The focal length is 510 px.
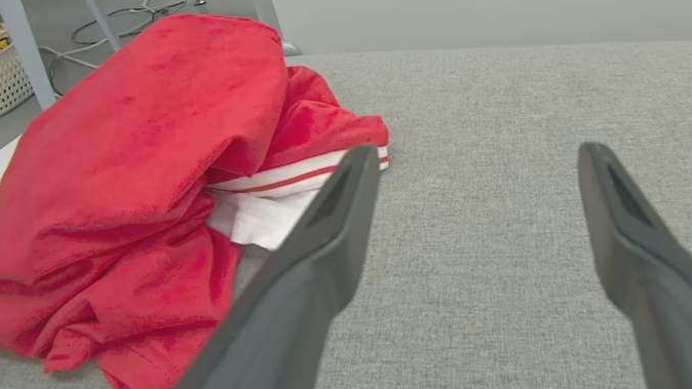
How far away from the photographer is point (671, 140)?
0.921ft

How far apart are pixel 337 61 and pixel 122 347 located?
0.291 meters

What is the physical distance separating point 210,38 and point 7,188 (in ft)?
0.446

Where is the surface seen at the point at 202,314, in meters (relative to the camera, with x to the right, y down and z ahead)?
(-0.064, 0.054, 0.258)

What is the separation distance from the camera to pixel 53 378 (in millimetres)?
279

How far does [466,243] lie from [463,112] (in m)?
0.120

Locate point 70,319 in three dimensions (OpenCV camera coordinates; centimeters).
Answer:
(-12.3, 5.6, 26.6)

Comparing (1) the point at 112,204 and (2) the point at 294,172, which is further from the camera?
(2) the point at 294,172

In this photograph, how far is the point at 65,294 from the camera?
26.7 centimetres

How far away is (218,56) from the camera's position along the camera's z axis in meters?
0.310

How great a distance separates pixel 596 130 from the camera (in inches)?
11.87

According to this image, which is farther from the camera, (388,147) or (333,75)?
(333,75)

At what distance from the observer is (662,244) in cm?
7.0

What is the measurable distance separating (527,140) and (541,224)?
7.3 centimetres

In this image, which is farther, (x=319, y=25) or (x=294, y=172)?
(x=319, y=25)

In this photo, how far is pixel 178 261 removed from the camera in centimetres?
26.8

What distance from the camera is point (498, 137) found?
0.319 m

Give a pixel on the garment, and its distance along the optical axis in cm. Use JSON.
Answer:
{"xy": [141, 184], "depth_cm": 25.3}
